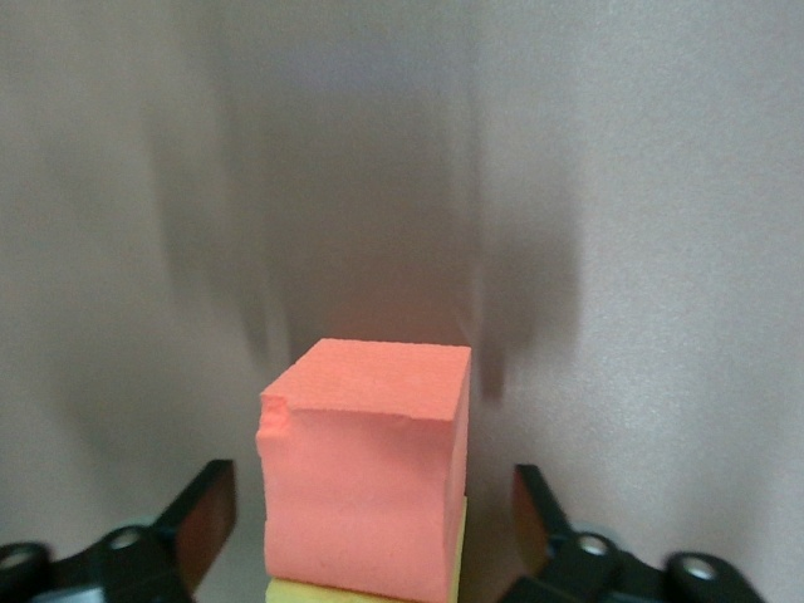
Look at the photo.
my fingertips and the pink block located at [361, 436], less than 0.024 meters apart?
no
